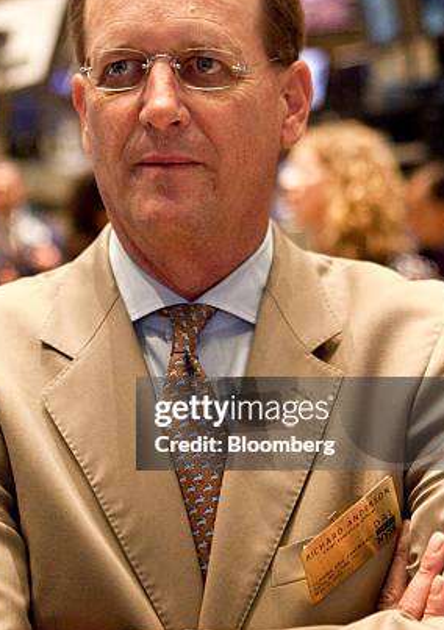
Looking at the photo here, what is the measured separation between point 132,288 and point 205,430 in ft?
0.86

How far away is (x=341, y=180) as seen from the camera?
4117 mm

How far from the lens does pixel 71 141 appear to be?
1160 centimetres

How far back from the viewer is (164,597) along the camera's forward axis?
162 cm

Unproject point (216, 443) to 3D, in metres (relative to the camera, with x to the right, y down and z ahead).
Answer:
(-0.01, 0.17, 1.65)

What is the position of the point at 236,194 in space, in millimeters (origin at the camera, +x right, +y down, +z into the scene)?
(21, -172, 1732)

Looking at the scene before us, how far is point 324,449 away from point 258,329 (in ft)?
0.67

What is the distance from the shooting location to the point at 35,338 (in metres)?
1.75

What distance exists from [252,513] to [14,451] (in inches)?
13.0

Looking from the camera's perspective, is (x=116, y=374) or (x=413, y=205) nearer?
(x=116, y=374)

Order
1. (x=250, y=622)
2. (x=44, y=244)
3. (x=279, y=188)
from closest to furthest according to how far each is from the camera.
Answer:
(x=250, y=622), (x=279, y=188), (x=44, y=244)

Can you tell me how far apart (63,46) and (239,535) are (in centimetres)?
570

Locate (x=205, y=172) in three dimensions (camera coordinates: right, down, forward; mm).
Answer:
(-23, -199, 1694)

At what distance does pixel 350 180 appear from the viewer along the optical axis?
13.5 ft

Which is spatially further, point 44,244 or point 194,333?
point 44,244

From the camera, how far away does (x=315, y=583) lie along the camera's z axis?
1.61m

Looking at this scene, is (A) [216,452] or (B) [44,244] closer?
(A) [216,452]

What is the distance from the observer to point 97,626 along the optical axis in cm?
161

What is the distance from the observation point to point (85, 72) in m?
1.76

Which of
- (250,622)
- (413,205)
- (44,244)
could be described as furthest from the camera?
(44,244)

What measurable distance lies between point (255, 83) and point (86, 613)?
0.77 metres

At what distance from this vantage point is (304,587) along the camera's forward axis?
1.62 m

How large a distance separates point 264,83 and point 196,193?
198 mm
